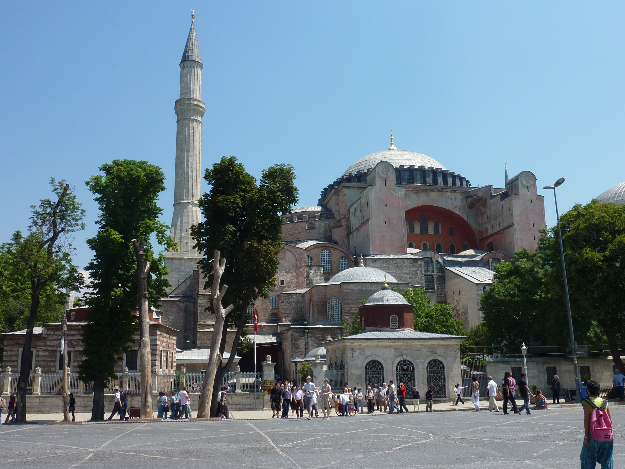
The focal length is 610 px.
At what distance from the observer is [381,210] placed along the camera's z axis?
153 feet

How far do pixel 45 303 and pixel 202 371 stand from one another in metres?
16.7

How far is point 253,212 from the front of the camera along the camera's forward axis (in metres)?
21.6

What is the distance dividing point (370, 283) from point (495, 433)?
26705 mm

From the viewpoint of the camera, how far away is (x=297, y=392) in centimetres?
2069

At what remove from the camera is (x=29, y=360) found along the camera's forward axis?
20305 mm

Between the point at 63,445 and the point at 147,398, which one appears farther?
the point at 147,398

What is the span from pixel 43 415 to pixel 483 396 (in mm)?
18643

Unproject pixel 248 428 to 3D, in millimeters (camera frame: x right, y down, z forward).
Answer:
(-1526, 4597, 14390)

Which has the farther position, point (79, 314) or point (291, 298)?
point (291, 298)

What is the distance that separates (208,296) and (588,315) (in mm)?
22979

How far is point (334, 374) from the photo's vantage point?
2620cm

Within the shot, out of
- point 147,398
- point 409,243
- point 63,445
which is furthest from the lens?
point 409,243

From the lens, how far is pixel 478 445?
394 inches

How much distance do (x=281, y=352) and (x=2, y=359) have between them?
16.6 meters

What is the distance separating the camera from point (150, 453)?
944cm

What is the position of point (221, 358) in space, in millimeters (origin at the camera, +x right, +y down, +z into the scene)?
(-3016, 4107, 20195)

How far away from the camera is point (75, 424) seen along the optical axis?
1802 cm

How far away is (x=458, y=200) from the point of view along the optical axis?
2115 inches

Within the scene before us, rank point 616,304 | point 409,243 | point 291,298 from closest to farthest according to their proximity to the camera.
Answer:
point 616,304
point 291,298
point 409,243

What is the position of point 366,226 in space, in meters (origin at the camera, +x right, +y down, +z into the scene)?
(4.06, -0.63, 46.64)

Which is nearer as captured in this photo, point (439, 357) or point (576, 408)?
point (576, 408)

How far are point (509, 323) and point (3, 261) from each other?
2680 centimetres
